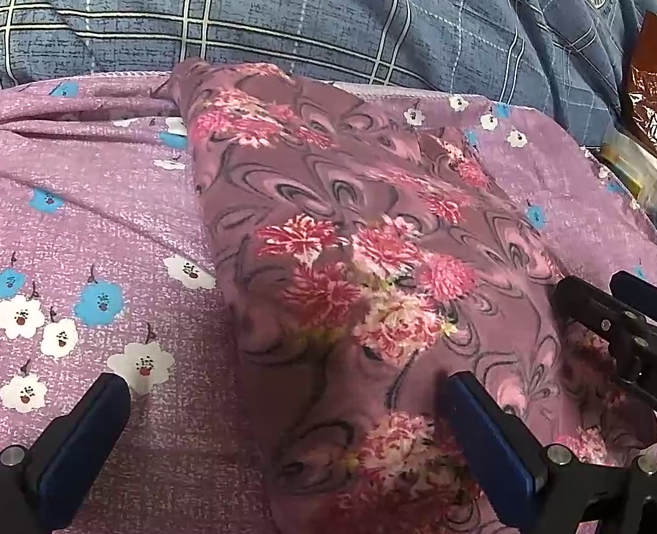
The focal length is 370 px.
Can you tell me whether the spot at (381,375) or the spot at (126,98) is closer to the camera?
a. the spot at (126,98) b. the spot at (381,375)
b.
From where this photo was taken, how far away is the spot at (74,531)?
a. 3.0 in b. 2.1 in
a.
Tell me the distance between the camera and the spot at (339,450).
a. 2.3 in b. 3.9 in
b.
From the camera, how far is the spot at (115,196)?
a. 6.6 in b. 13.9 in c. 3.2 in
a.
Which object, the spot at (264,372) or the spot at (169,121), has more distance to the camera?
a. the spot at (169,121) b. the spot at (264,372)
a.
